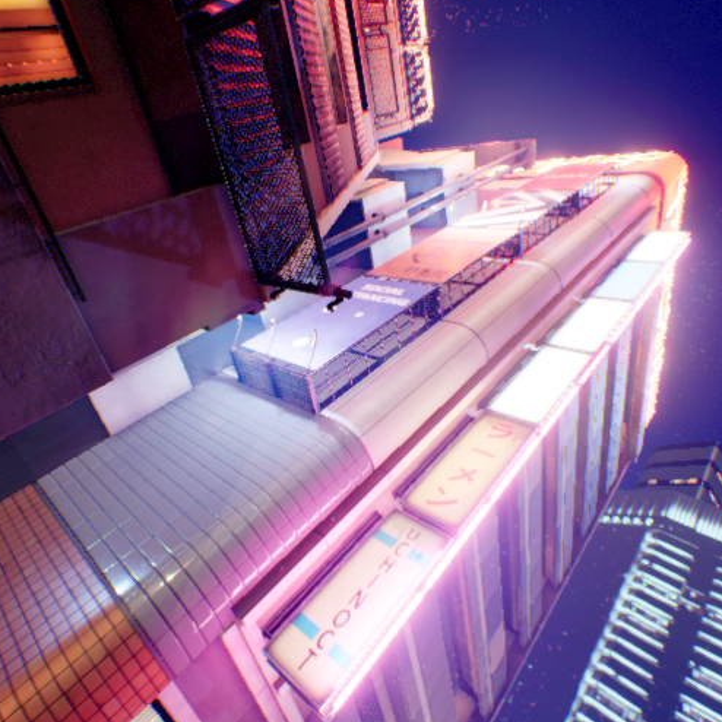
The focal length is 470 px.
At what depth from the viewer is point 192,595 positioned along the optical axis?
679 centimetres

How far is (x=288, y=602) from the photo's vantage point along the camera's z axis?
8072mm

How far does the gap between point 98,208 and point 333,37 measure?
7874mm

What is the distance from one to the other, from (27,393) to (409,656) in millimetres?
11362

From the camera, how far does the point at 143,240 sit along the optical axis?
4324 mm

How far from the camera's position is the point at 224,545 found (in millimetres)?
7261

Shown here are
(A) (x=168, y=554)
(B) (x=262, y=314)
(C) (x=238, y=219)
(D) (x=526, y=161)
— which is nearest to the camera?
(C) (x=238, y=219)

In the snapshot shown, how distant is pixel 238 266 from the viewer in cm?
514

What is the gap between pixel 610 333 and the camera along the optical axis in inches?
527

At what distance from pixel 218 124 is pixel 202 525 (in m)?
5.89

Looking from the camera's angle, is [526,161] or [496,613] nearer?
[496,613]

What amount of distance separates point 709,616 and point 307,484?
67387mm

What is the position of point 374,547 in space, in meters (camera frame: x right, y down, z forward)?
(0.25, 3.40, 8.62)

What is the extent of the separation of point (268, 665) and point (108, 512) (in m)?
3.77

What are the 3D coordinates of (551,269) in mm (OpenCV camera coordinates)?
(5810, -2800, 14356)

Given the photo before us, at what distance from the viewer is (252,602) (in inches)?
282

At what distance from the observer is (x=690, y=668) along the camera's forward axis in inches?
1999

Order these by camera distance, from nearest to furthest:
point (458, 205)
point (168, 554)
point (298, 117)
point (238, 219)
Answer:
point (238, 219)
point (168, 554)
point (298, 117)
point (458, 205)

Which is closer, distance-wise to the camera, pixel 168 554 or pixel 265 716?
pixel 168 554

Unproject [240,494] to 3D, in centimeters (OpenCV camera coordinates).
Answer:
(-205, 226, 794)

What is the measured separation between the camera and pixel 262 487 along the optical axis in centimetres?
802

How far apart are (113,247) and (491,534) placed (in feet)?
43.3

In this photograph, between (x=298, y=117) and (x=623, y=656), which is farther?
(x=623, y=656)
